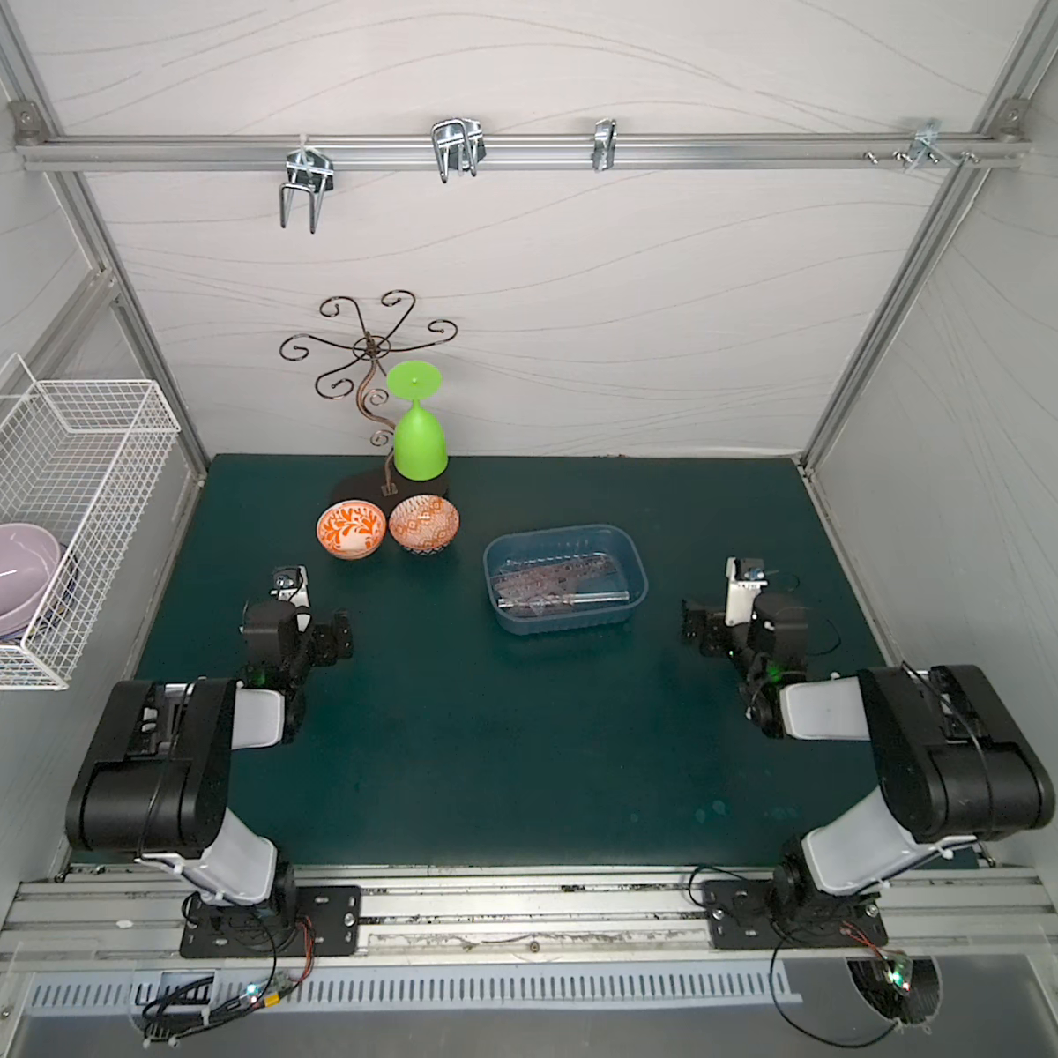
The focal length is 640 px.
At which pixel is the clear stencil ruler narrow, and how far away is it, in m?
(517, 577), 1.050 m
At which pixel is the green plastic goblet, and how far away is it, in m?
(420, 454), 0.955 m
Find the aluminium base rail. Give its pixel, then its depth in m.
(415, 919), 0.764 m
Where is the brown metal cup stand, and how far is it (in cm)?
(334, 387), 87.3 cm
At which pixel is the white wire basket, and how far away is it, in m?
(55, 480), 0.771 m
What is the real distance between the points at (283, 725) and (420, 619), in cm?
36.8
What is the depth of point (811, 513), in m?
1.16
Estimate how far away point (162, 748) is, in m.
0.52
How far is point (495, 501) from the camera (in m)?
1.20
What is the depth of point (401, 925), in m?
0.77
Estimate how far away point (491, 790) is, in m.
0.85
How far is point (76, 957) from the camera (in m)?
0.73
